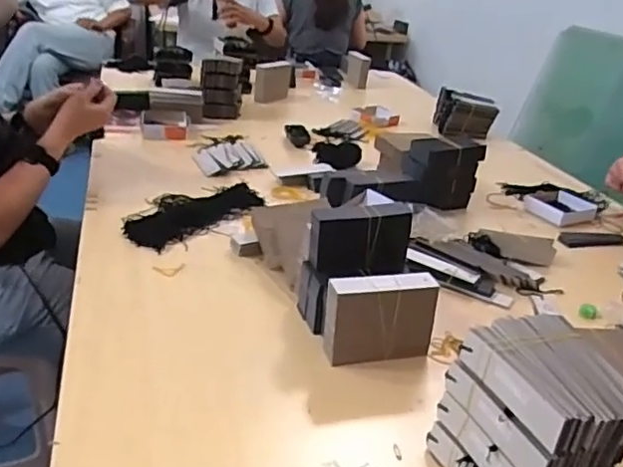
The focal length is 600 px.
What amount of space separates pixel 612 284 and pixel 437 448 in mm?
526

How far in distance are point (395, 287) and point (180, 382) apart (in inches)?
10.20

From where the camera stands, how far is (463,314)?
85.4 centimetres

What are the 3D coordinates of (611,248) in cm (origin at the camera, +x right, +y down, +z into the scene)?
(53.7, 2.7, 106.6)

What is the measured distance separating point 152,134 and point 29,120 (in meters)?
0.258

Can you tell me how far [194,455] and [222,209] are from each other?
1.777 feet

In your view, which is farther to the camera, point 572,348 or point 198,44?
point 198,44

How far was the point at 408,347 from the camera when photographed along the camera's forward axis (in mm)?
712

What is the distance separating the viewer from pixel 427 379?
0.669 metres

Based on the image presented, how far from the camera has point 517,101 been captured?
8.387 feet

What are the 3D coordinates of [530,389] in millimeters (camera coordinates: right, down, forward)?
(170, 121, 462)

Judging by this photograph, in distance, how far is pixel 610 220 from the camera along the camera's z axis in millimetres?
1201

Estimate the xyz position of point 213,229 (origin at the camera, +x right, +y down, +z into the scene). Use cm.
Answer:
(-15.9, -0.6, 97.2)

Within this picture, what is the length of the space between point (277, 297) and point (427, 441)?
29.9 centimetres

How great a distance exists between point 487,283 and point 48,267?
77.5cm

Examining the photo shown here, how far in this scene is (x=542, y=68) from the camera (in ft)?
8.121

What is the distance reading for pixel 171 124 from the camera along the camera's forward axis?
4.551 ft

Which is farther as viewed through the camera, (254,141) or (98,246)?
(254,141)

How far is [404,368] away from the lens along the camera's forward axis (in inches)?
27.33

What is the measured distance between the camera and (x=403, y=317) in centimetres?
69.5

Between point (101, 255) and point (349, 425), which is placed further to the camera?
point (101, 255)

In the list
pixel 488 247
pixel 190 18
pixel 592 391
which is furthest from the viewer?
pixel 190 18

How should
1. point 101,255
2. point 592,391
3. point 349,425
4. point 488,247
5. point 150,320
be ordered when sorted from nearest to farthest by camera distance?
point 592,391 < point 349,425 < point 150,320 < point 101,255 < point 488,247
